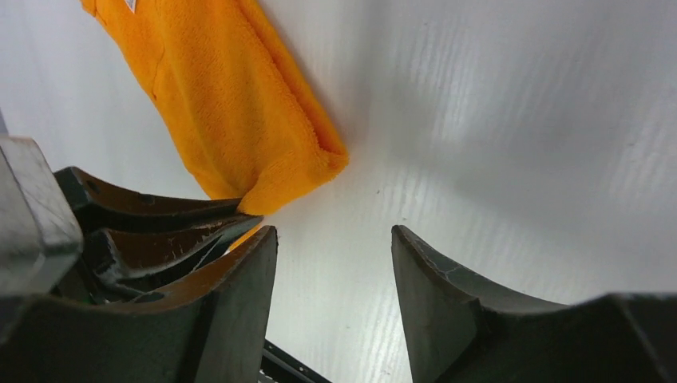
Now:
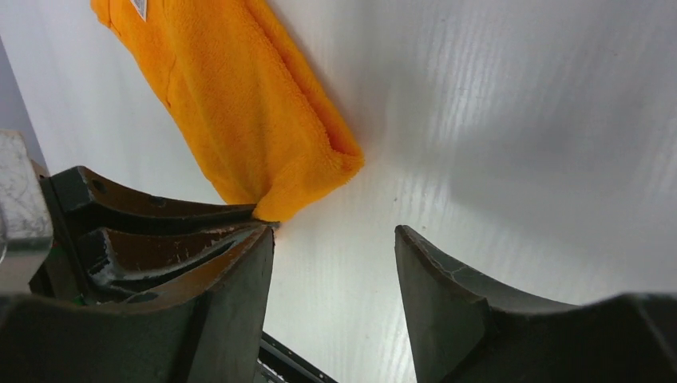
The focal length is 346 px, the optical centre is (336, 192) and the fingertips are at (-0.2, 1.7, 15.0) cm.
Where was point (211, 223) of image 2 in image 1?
[199, 219]
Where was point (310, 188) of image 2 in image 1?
[296, 184]
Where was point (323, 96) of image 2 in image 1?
[311, 97]
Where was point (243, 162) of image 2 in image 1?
[228, 157]
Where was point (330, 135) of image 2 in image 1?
[317, 134]
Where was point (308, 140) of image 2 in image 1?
[297, 138]
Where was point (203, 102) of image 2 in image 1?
[191, 96]
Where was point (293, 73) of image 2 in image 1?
[283, 74]
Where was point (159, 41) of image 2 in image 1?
[147, 33]
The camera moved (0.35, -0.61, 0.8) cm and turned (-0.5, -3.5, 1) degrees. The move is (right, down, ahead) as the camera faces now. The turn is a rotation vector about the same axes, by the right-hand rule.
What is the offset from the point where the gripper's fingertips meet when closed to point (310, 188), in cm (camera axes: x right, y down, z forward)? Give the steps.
In image 1: (296, 184)
Lens distortion: small
With the camera's turn undone = (296, 184) rotated by (0.5, 3.5, -1) degrees = (317, 182)
Disparity in x = 317 - 310 = 7 px, too small to triangulate
Depth by eye ≈ 19.0 cm
Right of the camera = (x - centre x) * depth / focal length = (310 - 336) * 19.0 / 346 = -1.4 cm
Down from the camera = (y - centre y) * depth / focal length = (188 - 192) * 19.0 / 346 = -0.2 cm
From the fingertips = (right, down, depth) - fingertips = (-1.4, -0.2, 19.0) - (-0.2, 1.7, 15.0) = (-1.2, -1.9, 4.0) cm
Between the fingers? no
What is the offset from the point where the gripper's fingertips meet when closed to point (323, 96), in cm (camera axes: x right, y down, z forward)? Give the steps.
In image 1: (311, 97)
Lens distortion: small
With the camera's turn undone = (311, 97) rotated by (0.5, 3.5, -1) degrees = (330, 94)
Disparity in x = 330 - 323 = 7 px, too small to triangulate
Depth by eye ≈ 18.2 cm
Right of the camera = (x - centre x) * depth / focal length = (323 - 336) * 18.2 / 346 = -0.7 cm
Down from the camera = (y - centre y) * depth / focal length = (96 - 192) * 18.2 / 346 = -5.0 cm
From the fingertips = (right, down, depth) - fingertips = (-0.7, -5.0, 18.2) - (-0.2, 1.7, 15.0) = (-0.5, -6.7, 3.2) cm
Between the fingers? no
